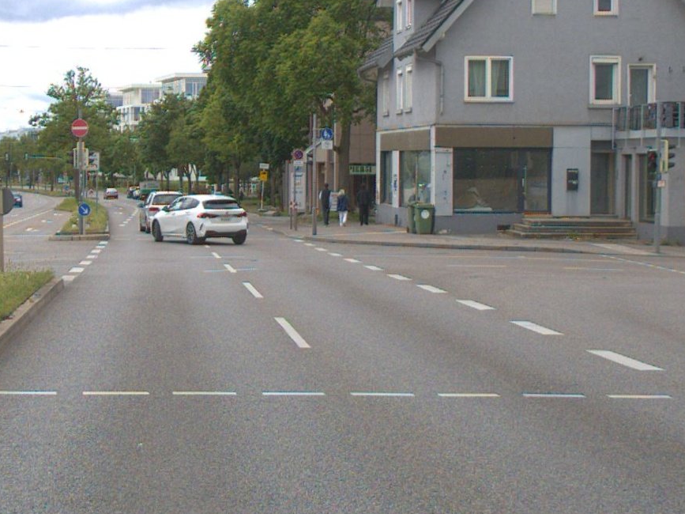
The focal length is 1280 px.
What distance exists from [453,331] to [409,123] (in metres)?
34.4

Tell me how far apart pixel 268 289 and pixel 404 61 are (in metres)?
30.3

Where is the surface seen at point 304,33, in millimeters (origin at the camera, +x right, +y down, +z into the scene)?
(-1753, -9956, 59453)

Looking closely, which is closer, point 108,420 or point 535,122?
point 108,420

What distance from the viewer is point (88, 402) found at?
9301mm

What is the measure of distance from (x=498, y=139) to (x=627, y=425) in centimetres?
3608

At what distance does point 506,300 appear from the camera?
19.4 metres

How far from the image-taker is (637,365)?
12.3 meters

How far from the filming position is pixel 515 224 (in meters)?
44.9

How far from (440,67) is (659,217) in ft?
31.5

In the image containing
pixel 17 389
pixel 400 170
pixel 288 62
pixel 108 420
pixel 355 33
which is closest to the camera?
pixel 108 420

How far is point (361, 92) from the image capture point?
203 ft

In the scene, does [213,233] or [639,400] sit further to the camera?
[213,233]

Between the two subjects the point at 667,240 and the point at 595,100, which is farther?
the point at 595,100

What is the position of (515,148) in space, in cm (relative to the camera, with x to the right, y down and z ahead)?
(592, -360, 4487)

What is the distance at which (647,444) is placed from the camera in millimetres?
8351

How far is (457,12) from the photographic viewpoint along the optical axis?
43638 mm

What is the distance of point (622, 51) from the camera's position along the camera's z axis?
45.1 meters

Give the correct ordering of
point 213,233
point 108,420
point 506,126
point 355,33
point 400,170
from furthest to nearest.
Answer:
1. point 355,33
2. point 400,170
3. point 506,126
4. point 213,233
5. point 108,420

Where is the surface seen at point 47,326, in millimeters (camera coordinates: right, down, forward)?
(-3310, 749, 14168)

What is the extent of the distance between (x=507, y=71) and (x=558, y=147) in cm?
305

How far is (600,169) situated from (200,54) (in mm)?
24100

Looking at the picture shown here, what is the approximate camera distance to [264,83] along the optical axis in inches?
2380
